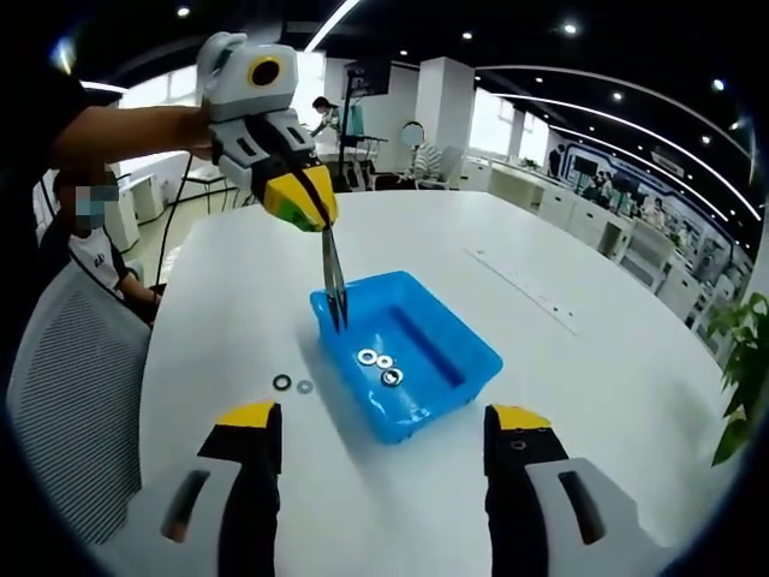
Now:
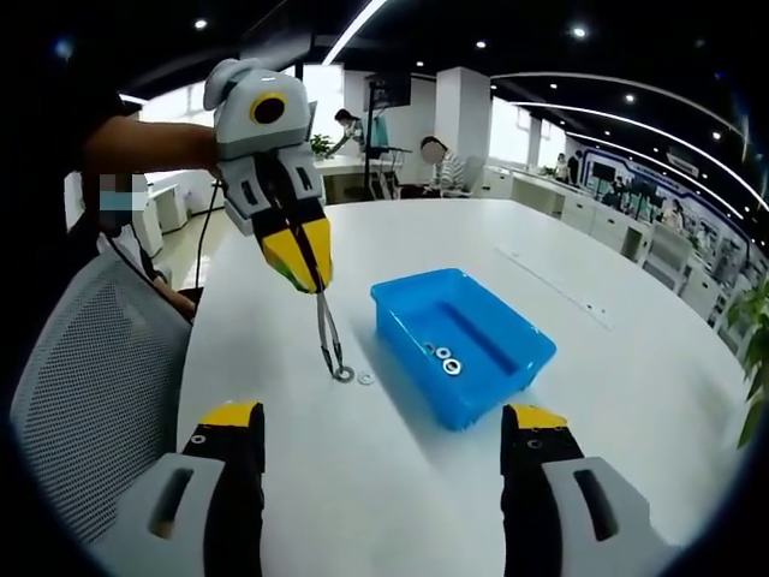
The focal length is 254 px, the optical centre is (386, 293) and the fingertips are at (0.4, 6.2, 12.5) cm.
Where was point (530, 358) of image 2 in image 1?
[477, 370]
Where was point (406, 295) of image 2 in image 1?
[353, 299]
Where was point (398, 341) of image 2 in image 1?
[336, 350]
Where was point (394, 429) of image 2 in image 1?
[330, 441]
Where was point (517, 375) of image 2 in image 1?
[462, 388]
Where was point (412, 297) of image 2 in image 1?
[359, 302]
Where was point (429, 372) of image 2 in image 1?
[360, 386]
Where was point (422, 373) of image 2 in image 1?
[357, 384]
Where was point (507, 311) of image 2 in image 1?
[454, 320]
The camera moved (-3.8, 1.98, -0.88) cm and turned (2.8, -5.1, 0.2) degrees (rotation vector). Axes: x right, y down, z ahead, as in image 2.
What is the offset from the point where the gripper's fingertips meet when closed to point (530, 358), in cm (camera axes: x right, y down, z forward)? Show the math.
Same point in image 1: (477, 370)
Lens distortion: too large to triangulate
Depth by eye ≈ 22.1 cm
Right of the camera ≈ 14.5 cm
Down from the camera ≈ 6.6 cm
Offset = (right, down, depth) − fingertips = (14.5, 6.6, 22.1) − (0.4, 6.2, 12.5) = (14.1, 0.4, 9.6) cm
If I closed now, would that point be between the fingertips? no
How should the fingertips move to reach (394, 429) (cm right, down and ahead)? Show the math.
Same point in image 1: (330, 441)
Lens distortion: too large to triangulate
Depth by eye ≈ 18.7 cm
Right of the camera ≈ 0.7 cm
Down from the camera ≈ 11.2 cm
Offset = (right, down, depth) − fingertips = (0.7, 11.2, 18.7) − (0.4, 6.2, 12.5) = (0.3, 5.0, 6.2) cm
If I closed now, would that point be between the fingertips? no
